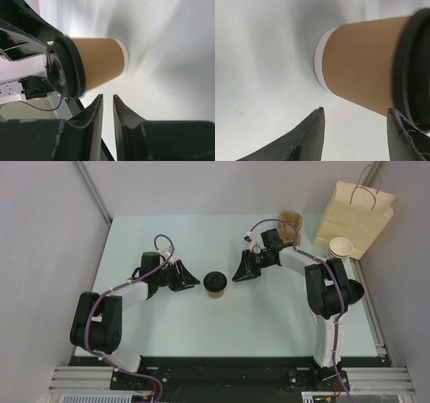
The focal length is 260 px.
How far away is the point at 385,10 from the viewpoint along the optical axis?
282mm

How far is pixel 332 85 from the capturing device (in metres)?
0.216

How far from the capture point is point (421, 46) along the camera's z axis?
0.153 m

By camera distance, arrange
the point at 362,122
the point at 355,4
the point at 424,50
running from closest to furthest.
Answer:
the point at 424,50 → the point at 355,4 → the point at 362,122

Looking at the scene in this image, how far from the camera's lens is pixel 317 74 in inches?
8.87

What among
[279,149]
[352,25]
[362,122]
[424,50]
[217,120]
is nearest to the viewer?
[279,149]

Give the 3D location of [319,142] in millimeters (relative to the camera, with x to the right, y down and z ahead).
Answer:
(-1, 32, 137)

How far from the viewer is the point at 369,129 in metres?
0.291

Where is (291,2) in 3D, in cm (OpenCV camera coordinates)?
(-2.3, -5.8, 20.1)

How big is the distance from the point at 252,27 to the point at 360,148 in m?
0.173

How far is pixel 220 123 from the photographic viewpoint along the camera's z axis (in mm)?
177

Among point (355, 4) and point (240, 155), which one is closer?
point (240, 155)

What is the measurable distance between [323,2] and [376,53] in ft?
0.257

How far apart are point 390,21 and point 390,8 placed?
117 millimetres

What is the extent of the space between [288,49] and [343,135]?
10.8cm

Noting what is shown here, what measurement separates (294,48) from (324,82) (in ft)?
0.126

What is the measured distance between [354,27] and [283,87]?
0.071m

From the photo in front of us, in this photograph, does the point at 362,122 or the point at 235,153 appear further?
the point at 362,122

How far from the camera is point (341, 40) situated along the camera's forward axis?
20.3cm

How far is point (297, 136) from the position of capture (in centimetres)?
10.2

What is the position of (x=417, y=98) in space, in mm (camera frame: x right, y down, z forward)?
(57, 11, 152)

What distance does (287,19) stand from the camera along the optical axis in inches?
7.89

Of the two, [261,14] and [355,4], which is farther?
[355,4]
